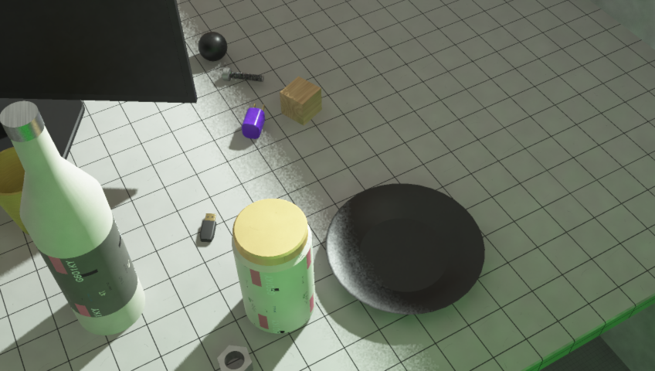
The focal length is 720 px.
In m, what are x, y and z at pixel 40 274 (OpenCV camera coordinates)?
(-0.334, 0.104, 0.841)

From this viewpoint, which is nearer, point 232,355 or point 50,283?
point 232,355

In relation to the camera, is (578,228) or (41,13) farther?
(578,228)

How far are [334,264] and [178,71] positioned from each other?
292 mm

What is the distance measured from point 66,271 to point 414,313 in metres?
0.357

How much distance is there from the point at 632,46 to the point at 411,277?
54.1cm

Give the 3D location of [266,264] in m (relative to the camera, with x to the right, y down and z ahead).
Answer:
(-0.058, 0.075, 0.683)

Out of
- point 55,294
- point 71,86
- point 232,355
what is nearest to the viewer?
point 232,355

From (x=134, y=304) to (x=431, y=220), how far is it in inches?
14.07

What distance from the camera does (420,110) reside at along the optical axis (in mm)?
1003

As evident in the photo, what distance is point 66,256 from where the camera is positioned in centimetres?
67.2

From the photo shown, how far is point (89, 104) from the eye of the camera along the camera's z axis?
1021 millimetres

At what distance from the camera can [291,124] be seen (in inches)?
38.94

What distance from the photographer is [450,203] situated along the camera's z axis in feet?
2.858

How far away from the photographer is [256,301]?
73.9cm

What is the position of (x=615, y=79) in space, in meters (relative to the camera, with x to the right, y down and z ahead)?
(0.413, -0.151, 1.035)

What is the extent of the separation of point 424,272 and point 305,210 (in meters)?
0.168

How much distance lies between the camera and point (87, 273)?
2.294ft

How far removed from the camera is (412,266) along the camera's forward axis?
83.5cm

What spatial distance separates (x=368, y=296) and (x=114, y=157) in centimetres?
39.7

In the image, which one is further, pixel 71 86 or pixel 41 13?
pixel 71 86

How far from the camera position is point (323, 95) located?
1025 mm

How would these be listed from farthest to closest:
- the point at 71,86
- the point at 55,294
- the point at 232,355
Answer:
the point at 71,86 > the point at 55,294 > the point at 232,355
